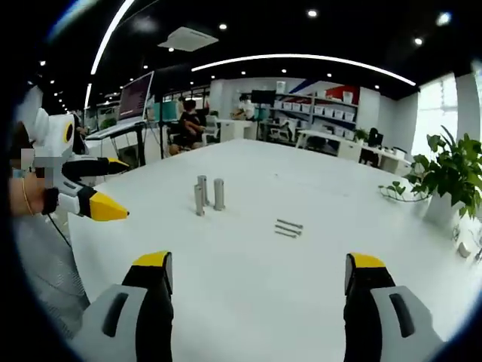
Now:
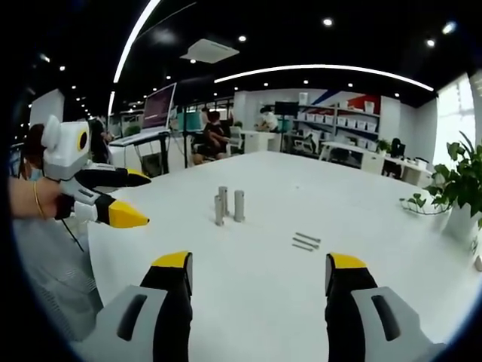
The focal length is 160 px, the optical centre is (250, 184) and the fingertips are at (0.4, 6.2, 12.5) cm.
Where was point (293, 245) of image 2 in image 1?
[275, 232]
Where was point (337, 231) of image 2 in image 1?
[318, 216]
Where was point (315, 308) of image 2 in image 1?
[302, 295]
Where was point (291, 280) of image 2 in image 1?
[276, 267]
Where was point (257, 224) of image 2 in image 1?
[237, 212]
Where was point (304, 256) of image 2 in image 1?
[287, 243]
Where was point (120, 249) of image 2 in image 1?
[102, 244]
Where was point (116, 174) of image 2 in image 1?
[98, 163]
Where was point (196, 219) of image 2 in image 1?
[176, 210]
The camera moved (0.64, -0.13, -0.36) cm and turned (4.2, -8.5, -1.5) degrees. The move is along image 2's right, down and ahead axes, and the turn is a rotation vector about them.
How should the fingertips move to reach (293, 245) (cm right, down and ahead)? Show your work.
Same point in image 1: (275, 232)
Lens distortion: small
Corrected for the turn = (275, 232) rotated by (-4.2, 8.5, 1.5) degrees = (300, 248)
Shift in x = 300 - 293 = 7 px, too small to triangulate
Estimated depth ≈ 26.4 cm
Right of the camera ≈ 7.6 cm
Down from the camera ≈ 10.8 cm
Offset = (right, down, depth) - fingertips = (7.6, 10.8, 26.4) - (0.4, 6.2, 12.5) = (7.2, 4.6, 13.9) cm
Is that point where the fingertips would close? no
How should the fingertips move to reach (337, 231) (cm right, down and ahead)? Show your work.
Same point in image 1: (318, 216)
Lens distortion: too large to triangulate
Estimated depth ≈ 29.7 cm
Right of the camera ≈ 18.5 cm
Down from the camera ≈ 10.0 cm
Offset = (right, down, depth) - fingertips = (18.5, 10.0, 29.7) - (0.4, 6.2, 12.5) = (18.1, 3.8, 17.2) cm
Is that point where the fingertips would close? no
